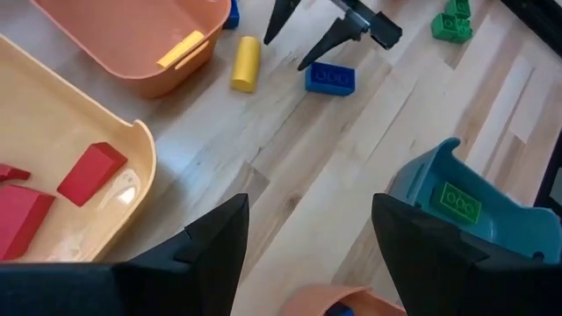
How far should the jaws open to grab the blue block (millimetres)? Roughly is fine. Answer in JSON.
Answer:
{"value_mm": 39}
Longest visible extent of the blue block (millimetres)? Roughly is fine. Answer in JSON.
Answer:
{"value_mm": 71}
